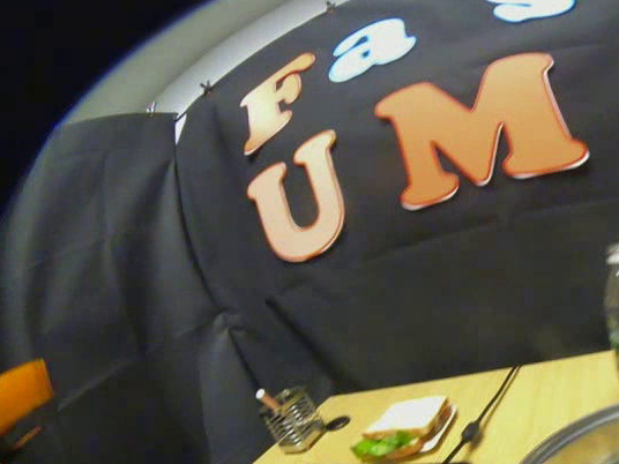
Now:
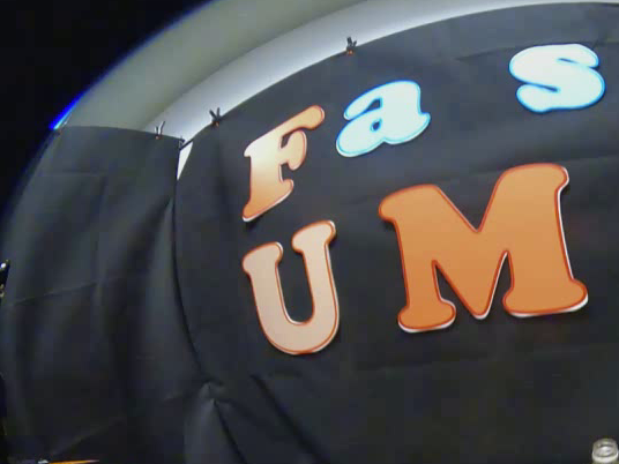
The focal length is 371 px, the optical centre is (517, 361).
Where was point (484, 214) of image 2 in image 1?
[476, 96]
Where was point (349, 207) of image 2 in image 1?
[346, 117]
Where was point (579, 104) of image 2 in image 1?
[552, 13]
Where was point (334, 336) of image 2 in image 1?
[340, 231]
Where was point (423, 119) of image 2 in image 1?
[409, 41]
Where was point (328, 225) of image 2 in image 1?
[328, 134]
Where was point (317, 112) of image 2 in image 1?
[307, 57]
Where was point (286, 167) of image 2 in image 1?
[283, 103]
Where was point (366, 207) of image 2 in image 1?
[363, 113]
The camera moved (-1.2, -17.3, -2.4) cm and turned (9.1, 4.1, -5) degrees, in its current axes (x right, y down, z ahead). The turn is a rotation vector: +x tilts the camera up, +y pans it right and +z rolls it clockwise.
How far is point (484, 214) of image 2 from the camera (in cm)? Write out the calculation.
Same point in image 1: (476, 96)
Lens distortion: too large to triangulate
Depth by eye ~ 62.2 cm
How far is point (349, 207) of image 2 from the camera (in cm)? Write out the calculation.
Same point in image 1: (346, 117)
Lens distortion: too large to triangulate
Depth by eye ~ 64.9 cm
